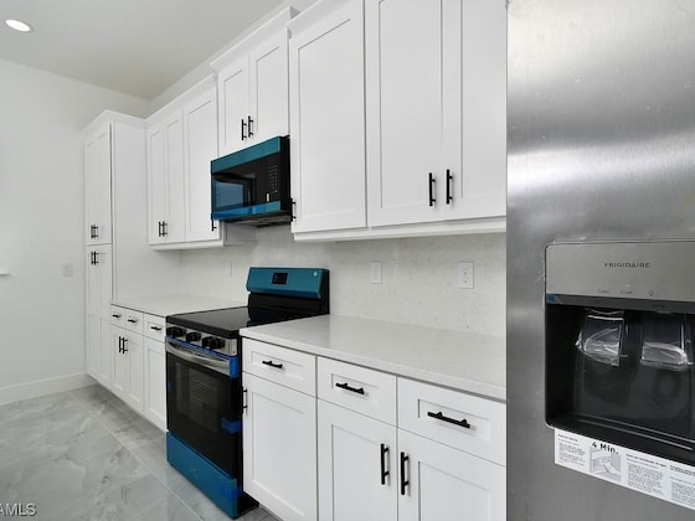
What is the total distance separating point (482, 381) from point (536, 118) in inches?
26.5

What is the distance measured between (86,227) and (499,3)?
3950 mm

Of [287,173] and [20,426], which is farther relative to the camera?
[20,426]

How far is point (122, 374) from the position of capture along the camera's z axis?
304 centimetres

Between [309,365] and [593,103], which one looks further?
[309,365]

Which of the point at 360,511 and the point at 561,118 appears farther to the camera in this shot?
the point at 360,511

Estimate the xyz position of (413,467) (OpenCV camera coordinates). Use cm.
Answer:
(21, 65, 120)

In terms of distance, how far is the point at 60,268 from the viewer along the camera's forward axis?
3.62m

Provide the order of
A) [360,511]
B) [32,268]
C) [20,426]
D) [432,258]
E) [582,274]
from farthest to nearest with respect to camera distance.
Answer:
[32,268] > [20,426] > [432,258] > [360,511] > [582,274]

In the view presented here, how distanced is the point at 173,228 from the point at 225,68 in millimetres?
1311

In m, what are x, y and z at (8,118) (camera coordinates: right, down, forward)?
(-2.97, -1.24, 3.36)

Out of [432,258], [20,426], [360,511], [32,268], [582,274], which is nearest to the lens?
[582,274]

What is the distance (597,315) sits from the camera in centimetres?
74

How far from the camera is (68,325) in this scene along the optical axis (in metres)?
3.68

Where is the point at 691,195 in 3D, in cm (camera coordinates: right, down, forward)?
(53, -10, 59)

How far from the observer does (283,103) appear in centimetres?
204

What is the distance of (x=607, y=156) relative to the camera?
0.66 m

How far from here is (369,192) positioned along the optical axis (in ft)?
5.47

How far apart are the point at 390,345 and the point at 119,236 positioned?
2807 millimetres

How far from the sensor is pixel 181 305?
9.32 ft

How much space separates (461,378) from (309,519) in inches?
37.7

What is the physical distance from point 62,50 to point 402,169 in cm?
331

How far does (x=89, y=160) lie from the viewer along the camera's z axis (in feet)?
11.9
